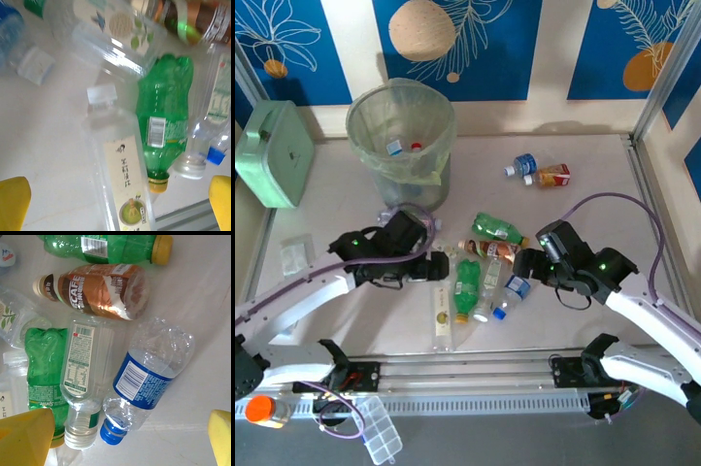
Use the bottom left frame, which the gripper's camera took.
How far is the crumpled blue-label bottle at column 149, row 375 from the end of the gripper fingers, in cm? Round it. 9 cm
